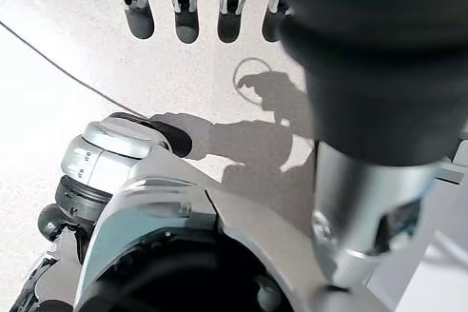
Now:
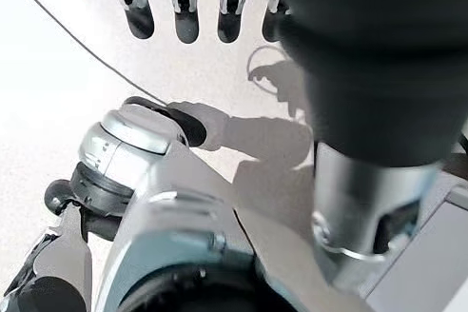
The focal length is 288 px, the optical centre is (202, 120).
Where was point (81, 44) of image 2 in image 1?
[57, 68]
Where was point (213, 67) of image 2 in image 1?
[191, 77]
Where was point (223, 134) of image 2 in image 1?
[208, 141]
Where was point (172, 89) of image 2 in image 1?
[154, 103]
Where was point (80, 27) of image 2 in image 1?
[55, 52]
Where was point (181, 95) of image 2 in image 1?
[163, 108]
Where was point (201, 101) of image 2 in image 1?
[183, 111]
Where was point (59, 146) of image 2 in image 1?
[45, 174]
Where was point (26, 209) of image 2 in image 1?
[16, 243]
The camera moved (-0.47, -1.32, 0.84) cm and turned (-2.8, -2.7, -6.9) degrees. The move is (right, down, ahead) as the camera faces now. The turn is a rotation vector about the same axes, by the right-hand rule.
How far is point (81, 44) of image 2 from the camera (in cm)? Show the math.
Same point in image 1: (57, 68)
Lens distortion: small
Without the rotation = (57, 68) rotated by (2.8, 2.7, 6.9) degrees = (80, 39)
Disparity in y = 39 − 44 = -5 px, too small to triangulate
Estimated depth ≈ 61.5 cm
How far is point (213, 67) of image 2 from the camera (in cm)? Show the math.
Same point in image 1: (191, 77)
Lens distortion: small
Without the rotation = (191, 77) rotated by (2.8, 2.7, 6.9) degrees = (211, 62)
Disparity in y = 62 − 67 = -5 px, too small to triangulate
Estimated depth ≈ 69.6 cm
